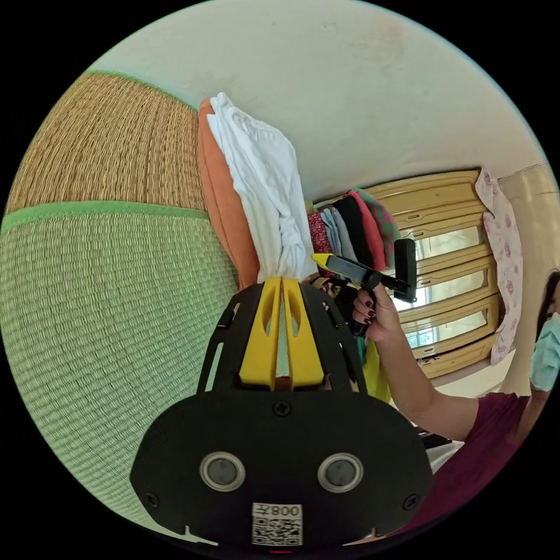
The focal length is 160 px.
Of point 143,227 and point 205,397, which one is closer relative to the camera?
point 205,397

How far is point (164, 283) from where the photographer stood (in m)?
0.148

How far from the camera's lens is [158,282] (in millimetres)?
141

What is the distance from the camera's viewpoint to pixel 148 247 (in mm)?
134

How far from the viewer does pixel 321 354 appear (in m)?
0.070

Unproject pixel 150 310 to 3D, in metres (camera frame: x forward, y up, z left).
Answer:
(0.130, -0.025, 0.129)

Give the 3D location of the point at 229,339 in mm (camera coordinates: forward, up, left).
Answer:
(76, -26, 26)

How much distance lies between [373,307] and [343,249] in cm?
44.0

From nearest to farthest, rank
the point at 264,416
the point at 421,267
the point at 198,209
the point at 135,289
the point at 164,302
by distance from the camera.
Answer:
the point at 264,416, the point at 135,289, the point at 164,302, the point at 198,209, the point at 421,267

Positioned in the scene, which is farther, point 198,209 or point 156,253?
point 198,209

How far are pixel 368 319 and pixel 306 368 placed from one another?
22.7cm

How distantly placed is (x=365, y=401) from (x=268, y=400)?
0.036m

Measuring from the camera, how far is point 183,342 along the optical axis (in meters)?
0.158

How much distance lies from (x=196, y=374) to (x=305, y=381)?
6.63 inches

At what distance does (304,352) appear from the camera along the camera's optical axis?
2.82 inches

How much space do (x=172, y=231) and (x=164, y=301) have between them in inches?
3.16

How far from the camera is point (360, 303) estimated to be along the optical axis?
248mm

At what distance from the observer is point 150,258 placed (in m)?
0.135

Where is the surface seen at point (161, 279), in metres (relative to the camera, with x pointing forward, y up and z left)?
(0.145, 0.006, 0.125)

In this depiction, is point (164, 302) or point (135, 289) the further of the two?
point (164, 302)

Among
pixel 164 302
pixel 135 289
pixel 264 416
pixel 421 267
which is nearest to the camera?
pixel 264 416

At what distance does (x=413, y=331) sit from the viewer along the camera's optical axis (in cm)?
85.1

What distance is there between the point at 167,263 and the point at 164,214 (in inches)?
2.27
